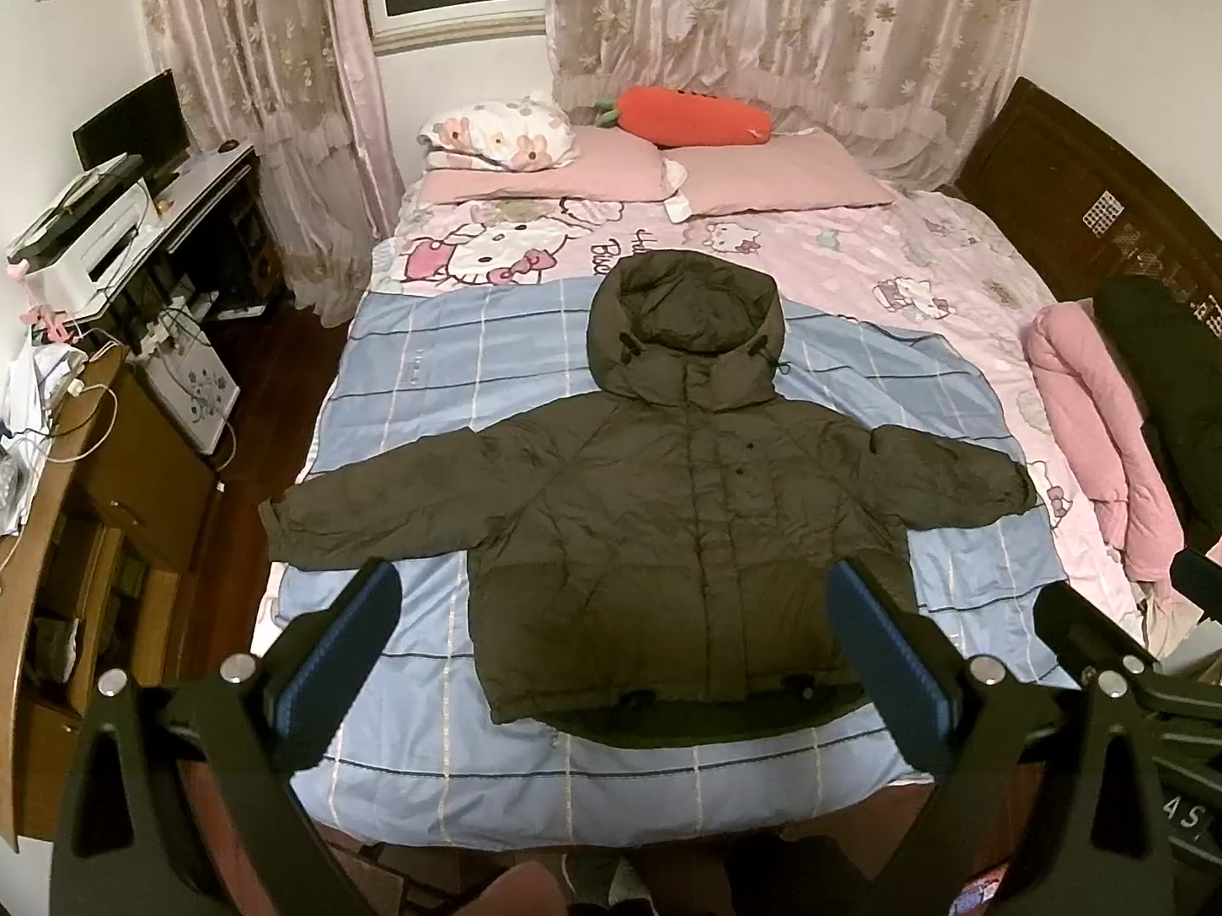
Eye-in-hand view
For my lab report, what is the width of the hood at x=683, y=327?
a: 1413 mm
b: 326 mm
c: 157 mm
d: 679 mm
b: 326 mm
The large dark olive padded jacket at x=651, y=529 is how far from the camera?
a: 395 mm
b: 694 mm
b: 694 mm
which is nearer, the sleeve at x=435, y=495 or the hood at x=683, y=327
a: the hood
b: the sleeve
b: the sleeve
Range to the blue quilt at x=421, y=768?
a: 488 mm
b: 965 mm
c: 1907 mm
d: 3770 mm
a: 488 mm
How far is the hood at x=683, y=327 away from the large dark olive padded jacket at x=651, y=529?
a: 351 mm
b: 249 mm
a: 351 mm
